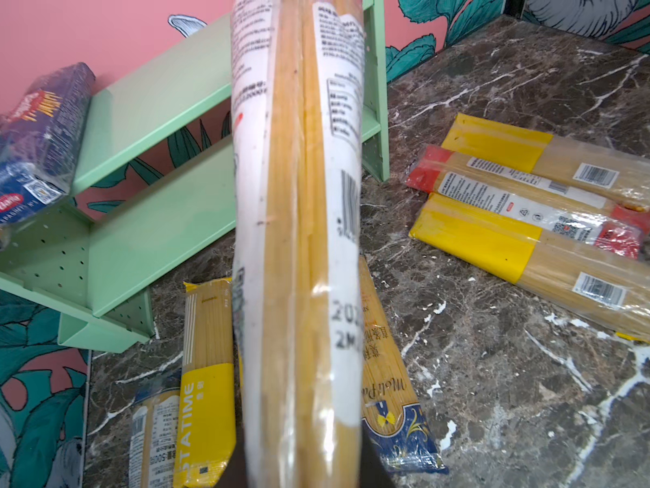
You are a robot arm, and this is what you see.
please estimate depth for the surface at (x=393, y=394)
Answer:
0.321 metres.
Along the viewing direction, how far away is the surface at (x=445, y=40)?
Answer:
0.703 metres.
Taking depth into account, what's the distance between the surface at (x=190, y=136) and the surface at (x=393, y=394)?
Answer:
0.570 metres.
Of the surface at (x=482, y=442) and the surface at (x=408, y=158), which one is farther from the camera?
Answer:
The surface at (x=408, y=158).
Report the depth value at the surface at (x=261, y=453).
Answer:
0.053 metres.
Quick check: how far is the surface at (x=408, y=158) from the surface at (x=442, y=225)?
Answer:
0.173 metres.
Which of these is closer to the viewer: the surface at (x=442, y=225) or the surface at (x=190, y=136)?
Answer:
The surface at (x=442, y=225).
